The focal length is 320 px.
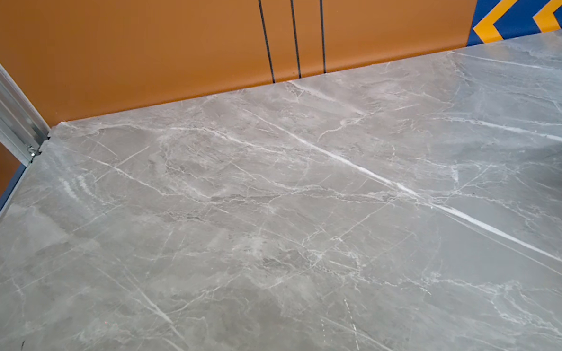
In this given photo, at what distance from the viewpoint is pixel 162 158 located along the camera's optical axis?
359mm

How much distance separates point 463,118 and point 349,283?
0.706 feet

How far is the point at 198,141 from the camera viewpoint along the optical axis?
37.0cm

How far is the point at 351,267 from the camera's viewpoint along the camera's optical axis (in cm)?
22.9

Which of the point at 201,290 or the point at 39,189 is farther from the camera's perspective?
the point at 39,189

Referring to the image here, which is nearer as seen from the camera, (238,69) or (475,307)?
(475,307)

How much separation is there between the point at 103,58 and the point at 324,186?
0.33 metres

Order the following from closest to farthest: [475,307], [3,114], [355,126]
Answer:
[475,307] → [355,126] → [3,114]

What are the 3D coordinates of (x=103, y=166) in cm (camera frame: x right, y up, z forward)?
(-19.2, 0.7, 36.7)

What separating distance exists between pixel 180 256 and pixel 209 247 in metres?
0.02

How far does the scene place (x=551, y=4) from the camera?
429mm

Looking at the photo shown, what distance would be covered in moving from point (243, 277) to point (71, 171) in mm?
250

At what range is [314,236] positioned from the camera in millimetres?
255

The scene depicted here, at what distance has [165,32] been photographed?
1.386 ft

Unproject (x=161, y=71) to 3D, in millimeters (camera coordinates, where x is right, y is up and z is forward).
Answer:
(-155, 125, 451)

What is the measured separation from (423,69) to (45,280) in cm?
44.2

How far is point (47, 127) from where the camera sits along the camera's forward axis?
0.49 m

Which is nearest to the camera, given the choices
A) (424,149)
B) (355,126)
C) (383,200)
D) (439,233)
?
(439,233)

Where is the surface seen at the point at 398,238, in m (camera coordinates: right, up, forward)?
(0.092, -0.047, 0.239)

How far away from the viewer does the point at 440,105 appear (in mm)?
344

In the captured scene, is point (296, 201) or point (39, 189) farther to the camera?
point (39, 189)

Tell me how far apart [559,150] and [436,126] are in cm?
10.7

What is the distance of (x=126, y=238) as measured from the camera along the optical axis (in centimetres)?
28.7
